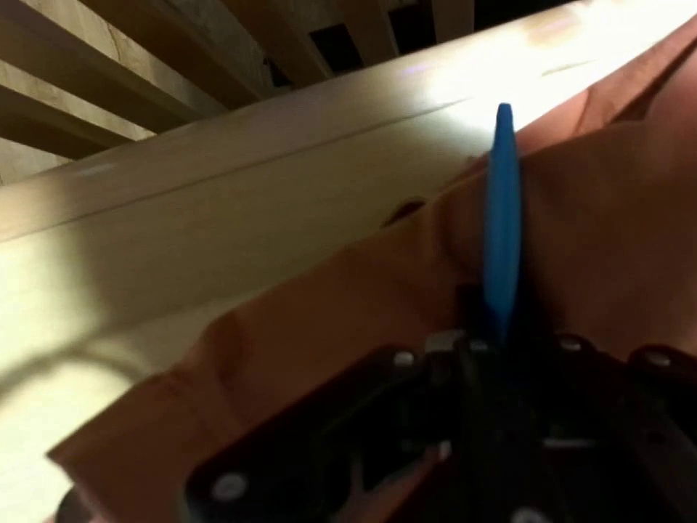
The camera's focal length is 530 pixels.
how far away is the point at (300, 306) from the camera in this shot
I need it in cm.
That's 17.8 cm.
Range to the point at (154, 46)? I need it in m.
Approximately 0.261 m.
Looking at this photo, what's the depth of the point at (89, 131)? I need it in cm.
I'd estimate 32.2 cm.
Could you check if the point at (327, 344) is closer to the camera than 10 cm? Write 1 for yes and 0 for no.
0
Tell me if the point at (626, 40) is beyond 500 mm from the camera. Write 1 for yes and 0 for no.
0
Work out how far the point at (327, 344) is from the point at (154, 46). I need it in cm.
17.6 cm
